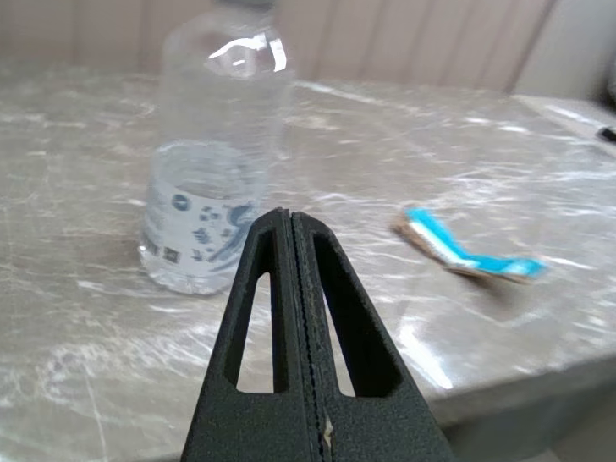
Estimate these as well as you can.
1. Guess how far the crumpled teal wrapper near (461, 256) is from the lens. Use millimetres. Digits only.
449
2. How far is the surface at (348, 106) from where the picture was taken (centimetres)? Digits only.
73.3
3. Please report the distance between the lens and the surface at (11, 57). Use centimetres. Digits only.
57.0
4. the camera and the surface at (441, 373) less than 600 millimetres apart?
Yep.
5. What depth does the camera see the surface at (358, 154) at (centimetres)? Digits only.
60.6
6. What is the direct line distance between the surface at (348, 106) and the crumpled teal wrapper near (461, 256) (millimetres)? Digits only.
344
